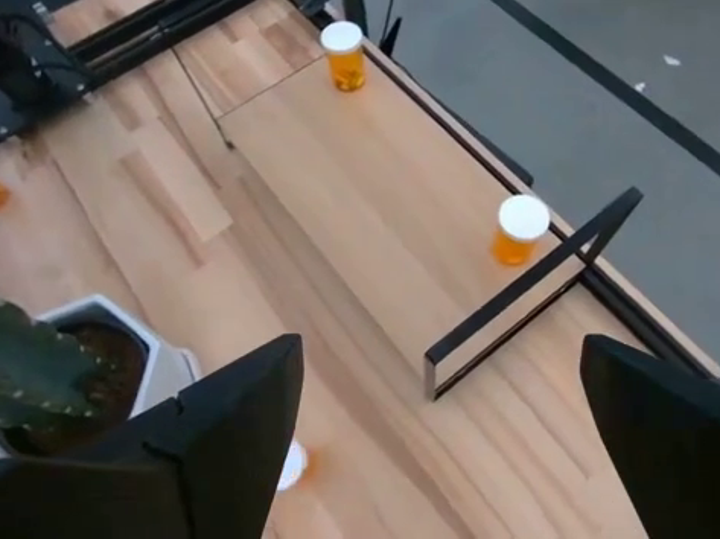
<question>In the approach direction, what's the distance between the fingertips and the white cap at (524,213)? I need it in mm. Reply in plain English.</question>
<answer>Close to 331 millimetres.</answer>
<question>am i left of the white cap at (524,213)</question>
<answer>yes</answer>
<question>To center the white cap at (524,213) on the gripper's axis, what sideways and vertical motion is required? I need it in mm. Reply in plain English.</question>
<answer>It's 99 millimetres right and 53 millimetres down.</answer>
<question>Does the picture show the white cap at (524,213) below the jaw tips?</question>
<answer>No.</answer>
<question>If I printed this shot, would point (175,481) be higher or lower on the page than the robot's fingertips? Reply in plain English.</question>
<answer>Point (175,481) is lower in the shot.</answer>
